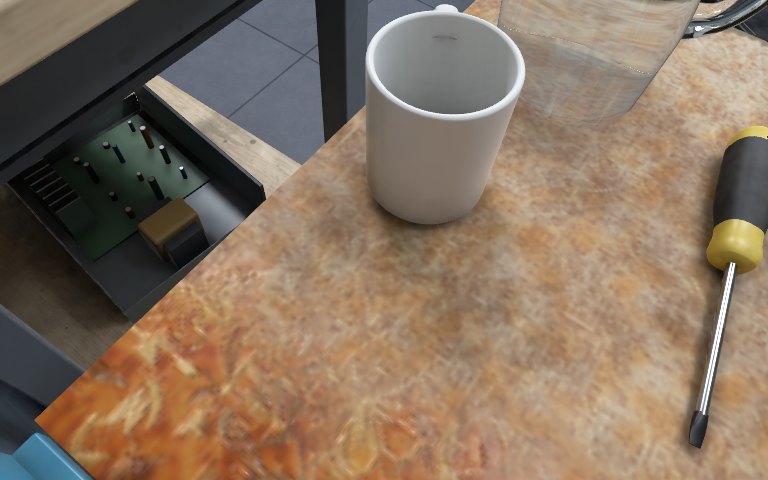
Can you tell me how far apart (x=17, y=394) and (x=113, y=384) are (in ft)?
2.380

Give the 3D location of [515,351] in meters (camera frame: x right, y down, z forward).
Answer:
(0.071, 0.060, 0.298)

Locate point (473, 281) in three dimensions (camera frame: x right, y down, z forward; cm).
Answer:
(5.2, 2.4, 31.9)

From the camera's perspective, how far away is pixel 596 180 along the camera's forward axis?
1.188 ft

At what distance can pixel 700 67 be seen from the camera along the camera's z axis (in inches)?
16.74

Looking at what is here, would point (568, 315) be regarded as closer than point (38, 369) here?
Yes

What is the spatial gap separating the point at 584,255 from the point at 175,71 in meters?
1.379

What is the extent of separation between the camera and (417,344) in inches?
11.70

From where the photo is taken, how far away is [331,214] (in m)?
0.338

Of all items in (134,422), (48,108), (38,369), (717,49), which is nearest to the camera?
(134,422)

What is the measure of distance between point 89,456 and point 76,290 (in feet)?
2.219

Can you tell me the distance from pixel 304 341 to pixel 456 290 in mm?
90

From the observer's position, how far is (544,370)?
0.293m

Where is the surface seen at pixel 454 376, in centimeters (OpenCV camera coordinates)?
(3.7, 7.2, 28.9)

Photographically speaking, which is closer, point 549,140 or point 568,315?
point 568,315

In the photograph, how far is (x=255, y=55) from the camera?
1496 millimetres

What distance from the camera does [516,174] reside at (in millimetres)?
362

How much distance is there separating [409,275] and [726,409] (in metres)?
0.180

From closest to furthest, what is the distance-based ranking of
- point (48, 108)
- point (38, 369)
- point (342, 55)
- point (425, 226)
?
1. point (425, 226)
2. point (48, 108)
3. point (38, 369)
4. point (342, 55)

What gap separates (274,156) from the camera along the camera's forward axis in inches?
39.50

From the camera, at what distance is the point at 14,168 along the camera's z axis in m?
0.416

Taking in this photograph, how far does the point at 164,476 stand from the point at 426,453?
12.4cm
